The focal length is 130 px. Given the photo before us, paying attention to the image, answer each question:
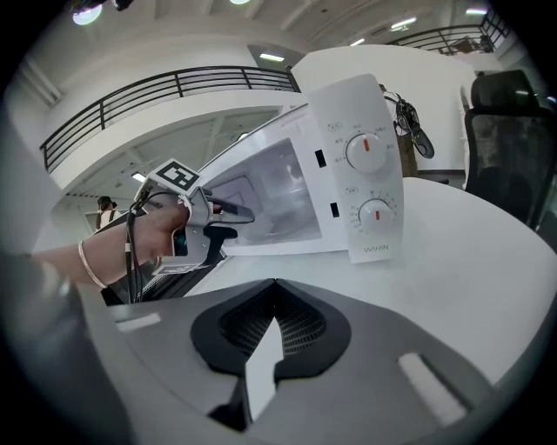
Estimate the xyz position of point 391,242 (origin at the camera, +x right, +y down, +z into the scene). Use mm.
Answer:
(152, 33, 143)

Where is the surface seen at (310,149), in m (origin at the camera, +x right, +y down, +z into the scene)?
(0.042, -0.091, 0.158)

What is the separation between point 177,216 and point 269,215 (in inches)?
13.10

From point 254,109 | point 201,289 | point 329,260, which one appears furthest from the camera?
point 254,109

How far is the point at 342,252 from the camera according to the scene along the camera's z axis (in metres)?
0.236

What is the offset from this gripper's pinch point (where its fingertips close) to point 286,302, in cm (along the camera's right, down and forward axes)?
(1.3, 0.9, -2.0)

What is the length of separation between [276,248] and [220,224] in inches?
5.03

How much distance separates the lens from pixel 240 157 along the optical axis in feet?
0.648

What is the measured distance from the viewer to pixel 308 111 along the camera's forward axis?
0.134 m

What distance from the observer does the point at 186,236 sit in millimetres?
140

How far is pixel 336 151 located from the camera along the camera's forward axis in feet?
0.405

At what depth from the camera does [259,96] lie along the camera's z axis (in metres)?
2.042

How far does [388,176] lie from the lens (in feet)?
0.370

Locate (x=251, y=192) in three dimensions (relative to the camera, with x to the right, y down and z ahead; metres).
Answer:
(-0.108, -0.102, 0.506)

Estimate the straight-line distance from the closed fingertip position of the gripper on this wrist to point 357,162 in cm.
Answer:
13.4

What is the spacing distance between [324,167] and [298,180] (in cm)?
29.1

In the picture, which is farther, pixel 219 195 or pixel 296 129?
pixel 219 195

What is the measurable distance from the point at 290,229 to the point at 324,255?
10.4cm

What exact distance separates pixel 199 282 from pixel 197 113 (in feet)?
8.166

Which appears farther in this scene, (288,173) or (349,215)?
(288,173)

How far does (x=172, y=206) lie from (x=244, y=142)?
5.43 inches

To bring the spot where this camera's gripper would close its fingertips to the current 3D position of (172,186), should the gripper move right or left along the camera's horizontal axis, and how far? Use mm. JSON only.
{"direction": "left", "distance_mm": 128}

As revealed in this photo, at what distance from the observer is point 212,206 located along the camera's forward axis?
0.191 metres

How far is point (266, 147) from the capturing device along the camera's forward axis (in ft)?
0.576

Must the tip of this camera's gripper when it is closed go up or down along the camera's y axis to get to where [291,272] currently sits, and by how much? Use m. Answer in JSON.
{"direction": "down", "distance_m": 0.055}

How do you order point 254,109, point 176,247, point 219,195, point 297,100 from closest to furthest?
point 176,247 < point 219,195 < point 254,109 < point 297,100
